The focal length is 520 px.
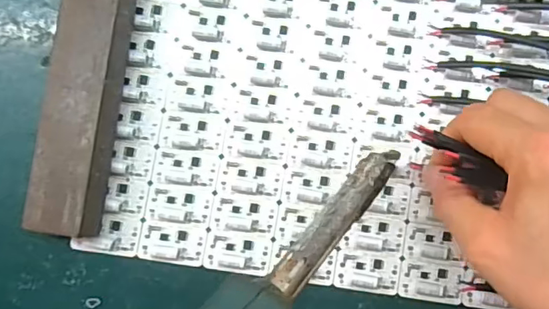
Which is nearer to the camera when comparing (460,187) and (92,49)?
(460,187)

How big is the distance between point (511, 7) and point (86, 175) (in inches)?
9.58

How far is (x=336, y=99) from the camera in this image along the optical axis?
28.7 cm

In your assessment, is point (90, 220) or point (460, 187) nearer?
point (460, 187)

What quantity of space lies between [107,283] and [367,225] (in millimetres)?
141

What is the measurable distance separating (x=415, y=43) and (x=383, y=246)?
115 millimetres

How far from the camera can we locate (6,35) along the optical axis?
0.310 meters

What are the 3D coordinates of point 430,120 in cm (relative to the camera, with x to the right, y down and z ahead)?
(8.7, -1.9, 28.0)

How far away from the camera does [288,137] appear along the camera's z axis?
0.289 metres

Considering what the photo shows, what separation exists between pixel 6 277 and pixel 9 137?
7.4 centimetres

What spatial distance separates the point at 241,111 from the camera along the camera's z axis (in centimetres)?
29.2

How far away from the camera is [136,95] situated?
29.8cm

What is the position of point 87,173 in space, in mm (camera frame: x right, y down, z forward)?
(-91, 9, 279)

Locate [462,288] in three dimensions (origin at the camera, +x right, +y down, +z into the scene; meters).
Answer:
(0.101, 0.072, 0.271)

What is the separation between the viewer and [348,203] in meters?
0.223

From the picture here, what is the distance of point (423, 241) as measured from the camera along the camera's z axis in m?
0.276

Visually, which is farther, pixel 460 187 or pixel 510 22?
pixel 510 22

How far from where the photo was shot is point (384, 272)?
27.8 centimetres

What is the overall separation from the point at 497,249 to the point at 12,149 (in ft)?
0.831

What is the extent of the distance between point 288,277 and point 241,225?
8.7 cm

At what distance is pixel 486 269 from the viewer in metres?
0.214
